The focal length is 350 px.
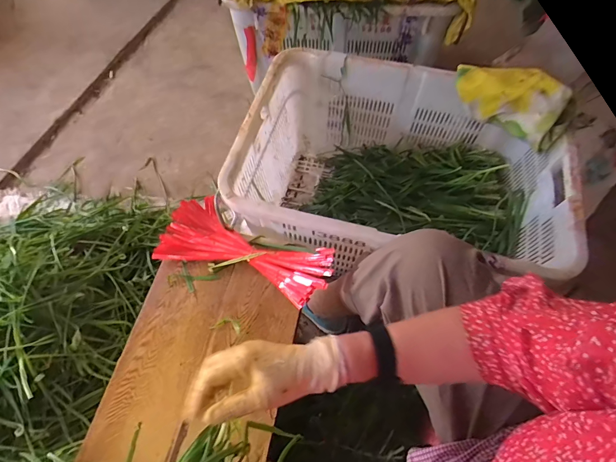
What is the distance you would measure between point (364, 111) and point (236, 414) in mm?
825

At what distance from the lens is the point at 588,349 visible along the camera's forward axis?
24.9 cm

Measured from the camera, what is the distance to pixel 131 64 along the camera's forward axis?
1411 mm

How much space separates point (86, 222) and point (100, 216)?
0.128 ft

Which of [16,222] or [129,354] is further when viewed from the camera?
[16,222]

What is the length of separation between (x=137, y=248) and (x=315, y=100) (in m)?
0.637

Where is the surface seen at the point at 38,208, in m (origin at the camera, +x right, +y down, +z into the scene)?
(-0.833, -0.070, 1.079)

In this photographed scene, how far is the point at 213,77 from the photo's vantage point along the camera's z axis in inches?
55.01

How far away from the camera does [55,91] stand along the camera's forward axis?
134.8 centimetres

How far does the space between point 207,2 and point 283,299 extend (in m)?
1.519

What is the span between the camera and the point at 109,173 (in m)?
1.141

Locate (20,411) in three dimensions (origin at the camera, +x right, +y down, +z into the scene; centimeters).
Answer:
(-56.4, 35.4, 68.6)

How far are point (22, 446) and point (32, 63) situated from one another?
4.791ft

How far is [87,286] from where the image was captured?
0.810 metres

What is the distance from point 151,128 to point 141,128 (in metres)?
0.033

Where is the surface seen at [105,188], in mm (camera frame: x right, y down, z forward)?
(-641, -135, 1107)

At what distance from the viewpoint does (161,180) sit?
1.126 meters

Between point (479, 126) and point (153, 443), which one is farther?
point (479, 126)

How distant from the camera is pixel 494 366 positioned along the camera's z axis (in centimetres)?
37.4

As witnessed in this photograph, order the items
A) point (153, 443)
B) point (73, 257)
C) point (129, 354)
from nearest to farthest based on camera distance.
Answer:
point (153, 443) → point (129, 354) → point (73, 257)

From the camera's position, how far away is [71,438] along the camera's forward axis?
0.717 metres

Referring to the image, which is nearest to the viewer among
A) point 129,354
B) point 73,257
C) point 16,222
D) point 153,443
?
point 153,443
